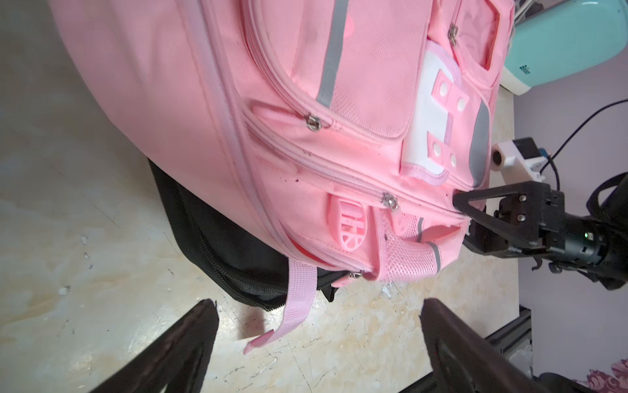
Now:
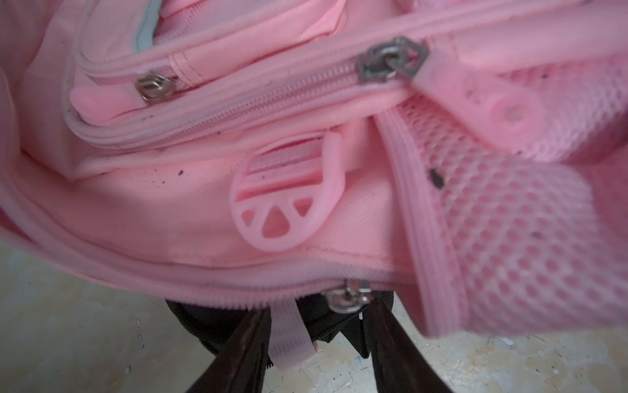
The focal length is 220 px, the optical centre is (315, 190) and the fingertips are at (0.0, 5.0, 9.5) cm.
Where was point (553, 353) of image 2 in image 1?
[404, 303]
